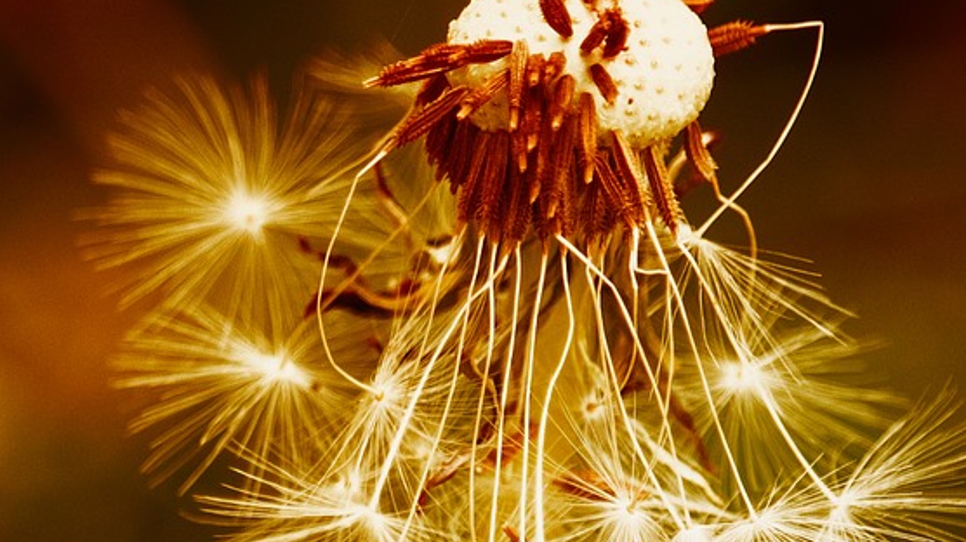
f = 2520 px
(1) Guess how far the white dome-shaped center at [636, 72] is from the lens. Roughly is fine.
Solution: 9 cm
